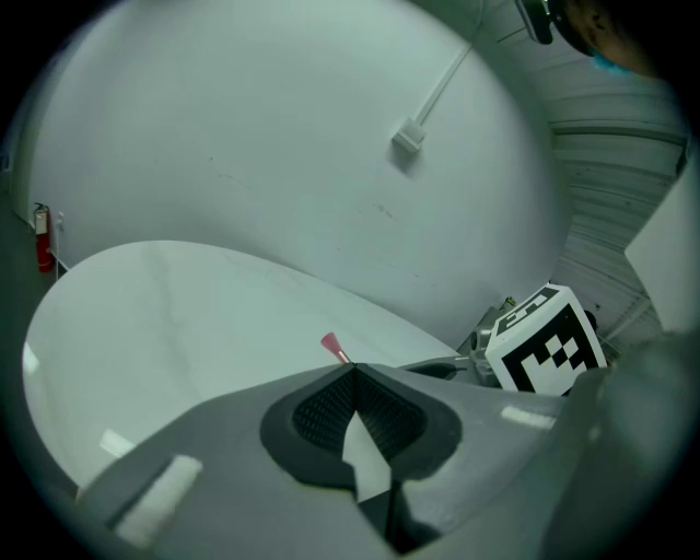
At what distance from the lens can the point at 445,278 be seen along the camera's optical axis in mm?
690

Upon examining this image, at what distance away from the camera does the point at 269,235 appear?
47.3cm

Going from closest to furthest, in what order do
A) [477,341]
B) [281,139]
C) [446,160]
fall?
[477,341] < [281,139] < [446,160]

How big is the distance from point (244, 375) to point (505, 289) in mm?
1332

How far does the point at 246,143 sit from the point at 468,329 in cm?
138.2

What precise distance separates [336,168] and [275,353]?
50.0 centimetres

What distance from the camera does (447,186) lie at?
0.52 meters

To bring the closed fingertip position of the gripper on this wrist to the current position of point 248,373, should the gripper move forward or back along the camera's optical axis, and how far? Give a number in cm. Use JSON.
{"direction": "forward", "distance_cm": 5.8}

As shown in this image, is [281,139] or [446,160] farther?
[446,160]

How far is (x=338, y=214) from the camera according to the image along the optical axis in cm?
49.5

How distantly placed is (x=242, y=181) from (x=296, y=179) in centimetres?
16.6

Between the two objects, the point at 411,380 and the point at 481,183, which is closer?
the point at 411,380

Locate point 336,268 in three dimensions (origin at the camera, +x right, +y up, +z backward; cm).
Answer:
(-5.5, 4.7, -56.5)

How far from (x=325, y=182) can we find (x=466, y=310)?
0.94 meters

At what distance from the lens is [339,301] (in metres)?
0.49

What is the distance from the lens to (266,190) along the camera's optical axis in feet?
1.38

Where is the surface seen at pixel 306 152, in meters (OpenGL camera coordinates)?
(-0.133, 0.379, -0.400)

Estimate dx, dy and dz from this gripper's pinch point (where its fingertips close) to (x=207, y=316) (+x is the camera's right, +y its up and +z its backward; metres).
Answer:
(-0.224, 0.002, -0.087)

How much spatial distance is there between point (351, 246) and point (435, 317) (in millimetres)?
571

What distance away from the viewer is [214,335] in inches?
7.18

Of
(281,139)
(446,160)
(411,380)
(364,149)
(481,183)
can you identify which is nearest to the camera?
(411,380)

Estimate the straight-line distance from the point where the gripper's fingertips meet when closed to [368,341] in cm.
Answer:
28.1

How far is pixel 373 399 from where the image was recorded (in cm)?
8.4

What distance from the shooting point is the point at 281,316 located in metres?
0.30

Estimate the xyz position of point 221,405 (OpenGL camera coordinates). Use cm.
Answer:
(-5.4, -5.1, -4.7)

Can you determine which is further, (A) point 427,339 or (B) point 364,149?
(A) point 427,339

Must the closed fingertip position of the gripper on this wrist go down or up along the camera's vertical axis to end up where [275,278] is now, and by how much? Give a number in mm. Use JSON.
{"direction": "up", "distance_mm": 64}
